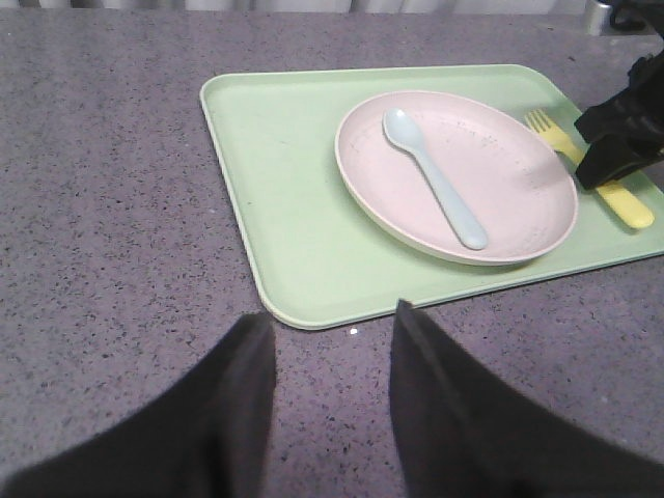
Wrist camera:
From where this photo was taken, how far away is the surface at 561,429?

6.9 centimeters

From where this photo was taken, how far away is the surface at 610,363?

34.2 centimeters

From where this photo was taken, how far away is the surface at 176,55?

49.2 centimeters

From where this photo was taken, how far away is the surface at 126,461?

6.2 centimeters

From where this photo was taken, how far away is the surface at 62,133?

39.5 centimeters

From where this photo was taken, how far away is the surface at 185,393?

8.0 centimeters

